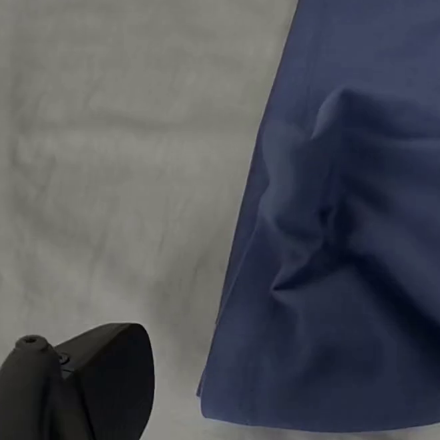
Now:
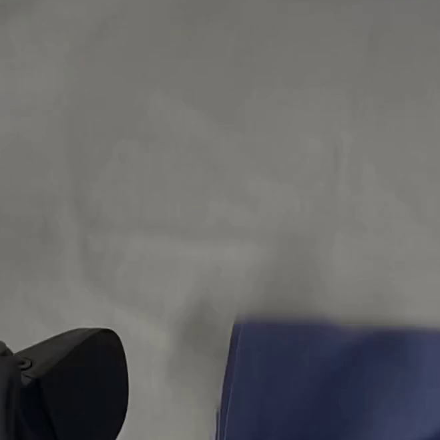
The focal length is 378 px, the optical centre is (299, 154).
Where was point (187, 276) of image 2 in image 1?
[137, 196]
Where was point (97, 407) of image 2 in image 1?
on the gripper
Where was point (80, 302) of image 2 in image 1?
[0, 242]
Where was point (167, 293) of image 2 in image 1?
[108, 224]
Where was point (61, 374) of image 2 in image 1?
on the gripper
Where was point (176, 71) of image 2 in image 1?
out of view
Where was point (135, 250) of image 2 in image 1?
[71, 158]
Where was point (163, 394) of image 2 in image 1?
hidden
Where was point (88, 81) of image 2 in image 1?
out of view
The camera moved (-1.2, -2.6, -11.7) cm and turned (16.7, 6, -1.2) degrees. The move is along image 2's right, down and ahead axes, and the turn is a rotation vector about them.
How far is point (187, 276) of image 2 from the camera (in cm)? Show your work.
In image 1: (137, 196)
Lens distortion: too large to triangulate
Estimated depth ≈ 26.8 cm
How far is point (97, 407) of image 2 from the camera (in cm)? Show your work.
In image 1: it moves with the camera, so can't triangulate
Estimated depth ≈ 7.1 cm
